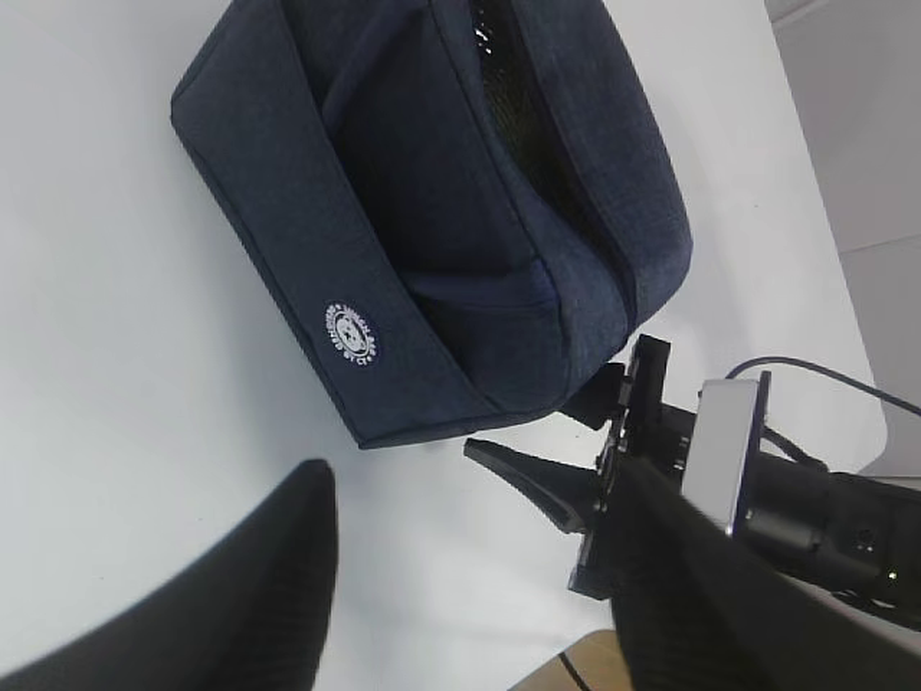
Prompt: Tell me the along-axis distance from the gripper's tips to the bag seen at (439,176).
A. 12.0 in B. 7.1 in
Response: B

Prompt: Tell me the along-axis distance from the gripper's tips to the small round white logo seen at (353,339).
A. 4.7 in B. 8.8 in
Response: B

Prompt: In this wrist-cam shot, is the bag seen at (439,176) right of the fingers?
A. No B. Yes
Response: A

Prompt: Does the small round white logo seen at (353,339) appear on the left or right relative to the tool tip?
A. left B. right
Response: A

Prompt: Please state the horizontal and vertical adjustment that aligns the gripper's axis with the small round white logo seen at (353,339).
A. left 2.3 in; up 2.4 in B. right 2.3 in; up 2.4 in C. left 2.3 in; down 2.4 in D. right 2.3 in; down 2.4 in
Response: C

